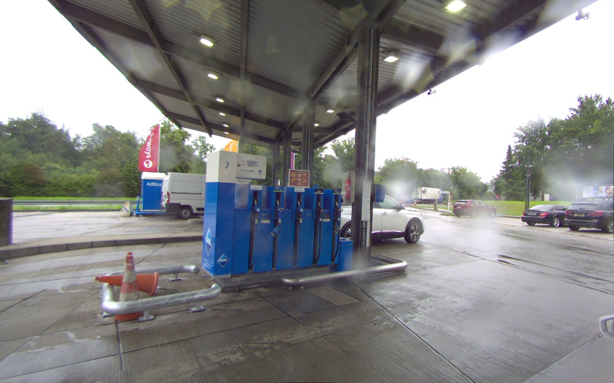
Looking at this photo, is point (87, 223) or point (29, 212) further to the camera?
point (29, 212)

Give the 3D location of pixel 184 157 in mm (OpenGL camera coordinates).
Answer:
(-16644, 4647, -42011)

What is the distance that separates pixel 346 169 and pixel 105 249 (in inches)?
235

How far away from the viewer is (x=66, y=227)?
38.2ft

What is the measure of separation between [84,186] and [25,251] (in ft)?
120

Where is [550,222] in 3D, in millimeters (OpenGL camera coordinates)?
(15104, -1713, -19688)

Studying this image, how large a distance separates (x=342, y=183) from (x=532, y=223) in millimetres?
19621

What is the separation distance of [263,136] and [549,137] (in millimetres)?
43778

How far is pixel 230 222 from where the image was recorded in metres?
4.69

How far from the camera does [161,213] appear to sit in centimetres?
1896

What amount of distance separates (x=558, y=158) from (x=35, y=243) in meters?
55.1

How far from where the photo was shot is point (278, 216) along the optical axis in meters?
5.00

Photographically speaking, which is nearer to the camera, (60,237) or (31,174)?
(60,237)

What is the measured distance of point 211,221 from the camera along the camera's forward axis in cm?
465

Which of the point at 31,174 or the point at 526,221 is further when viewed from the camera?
the point at 31,174

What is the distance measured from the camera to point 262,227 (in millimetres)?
4988

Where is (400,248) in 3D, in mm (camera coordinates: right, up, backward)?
(2461, -1435, -8541)

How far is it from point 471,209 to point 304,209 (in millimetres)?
28923

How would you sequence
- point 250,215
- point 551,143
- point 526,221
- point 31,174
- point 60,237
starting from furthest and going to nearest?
point 551,143
point 31,174
point 526,221
point 60,237
point 250,215

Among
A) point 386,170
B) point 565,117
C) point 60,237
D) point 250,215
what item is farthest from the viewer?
point 386,170

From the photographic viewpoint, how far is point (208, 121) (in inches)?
824

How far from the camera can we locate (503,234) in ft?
40.7

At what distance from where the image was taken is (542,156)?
46.8 m
